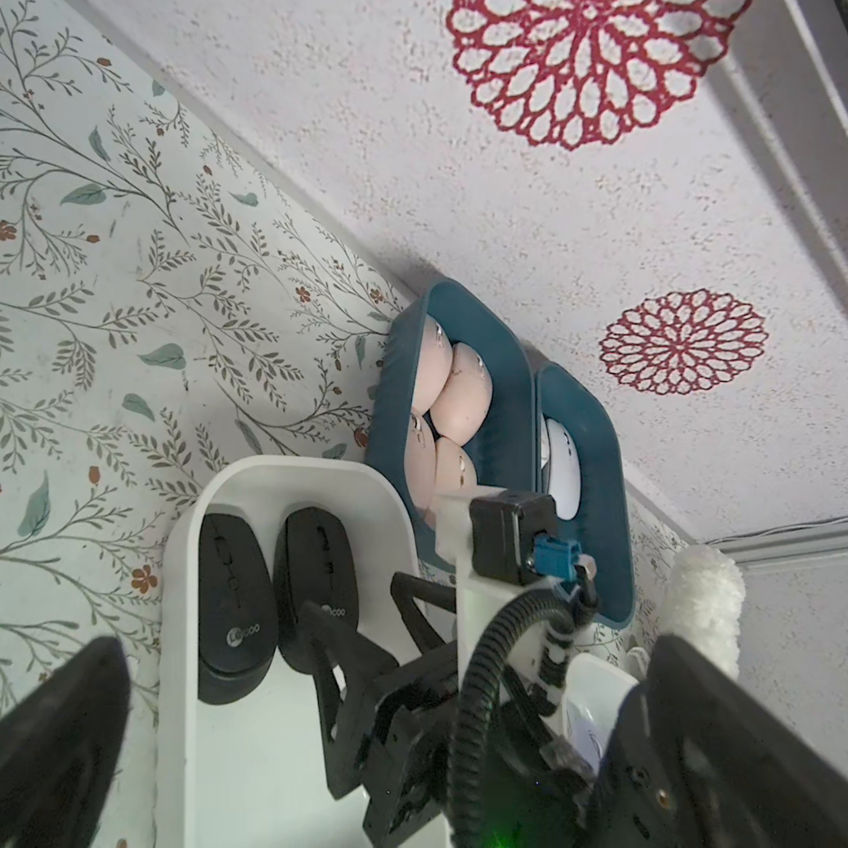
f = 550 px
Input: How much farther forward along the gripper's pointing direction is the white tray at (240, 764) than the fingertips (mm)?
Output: approx. 119 millimeters
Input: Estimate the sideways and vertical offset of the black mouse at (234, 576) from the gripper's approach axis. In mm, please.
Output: 95 millimeters left; 168 millimeters down
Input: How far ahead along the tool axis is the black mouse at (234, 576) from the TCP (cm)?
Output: approx. 17.1 centimeters
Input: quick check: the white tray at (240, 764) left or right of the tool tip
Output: left
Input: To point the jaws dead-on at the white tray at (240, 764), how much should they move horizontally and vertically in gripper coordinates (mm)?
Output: 89 millimeters left; 252 millimeters down
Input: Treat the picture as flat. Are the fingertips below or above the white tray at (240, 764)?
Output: above
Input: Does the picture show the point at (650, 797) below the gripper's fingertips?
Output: yes
